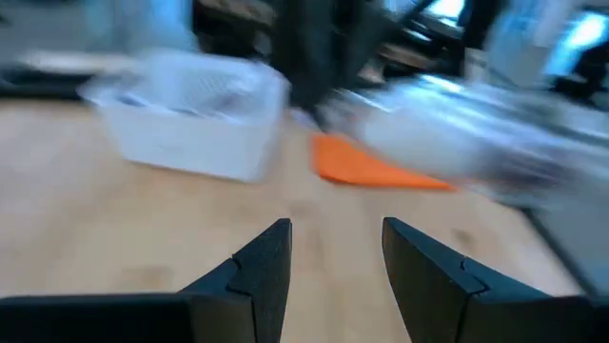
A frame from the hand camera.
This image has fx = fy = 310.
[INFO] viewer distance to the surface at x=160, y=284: 0.256 meters
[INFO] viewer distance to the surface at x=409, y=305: 0.084 meters
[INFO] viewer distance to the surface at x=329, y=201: 0.342 meters
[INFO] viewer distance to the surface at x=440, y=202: 0.356 meters
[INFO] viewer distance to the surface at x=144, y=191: 0.328 meters
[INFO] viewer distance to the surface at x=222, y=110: 0.430 meters
